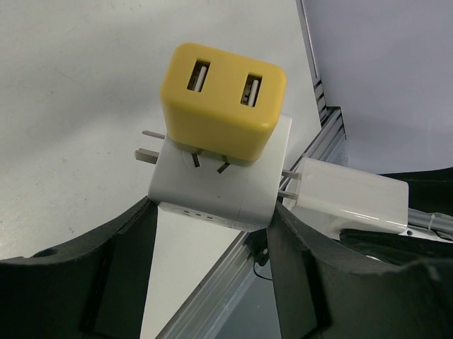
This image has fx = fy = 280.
Operator: Is the yellow adapter too wide to fit between the fingers when they open to 9 cm?
A. No B. Yes
Robot: A. No
Operator: If the yellow adapter is your reference, is the white plug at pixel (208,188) up or down in this image?
A. down B. up
Robot: A. down
